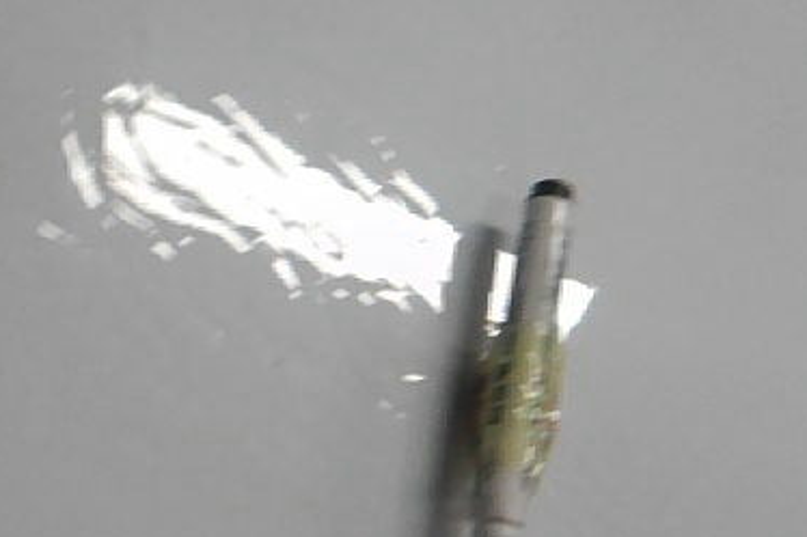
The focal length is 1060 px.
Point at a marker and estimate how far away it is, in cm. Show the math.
Position in the image: (523, 365)
Endpoints: (484, 394), (557, 401)
Span in pixels = √((557 − 484)² + (401 − 394)²) = 73 px
Actual span ≈ 2.2 cm
Distance = focal length × actual span ÷ span in pixels = 1060 × 2.2 ÷ 73 = 31.9 cm
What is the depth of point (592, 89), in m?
0.357
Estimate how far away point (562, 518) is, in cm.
31.4
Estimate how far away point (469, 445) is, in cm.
30.7
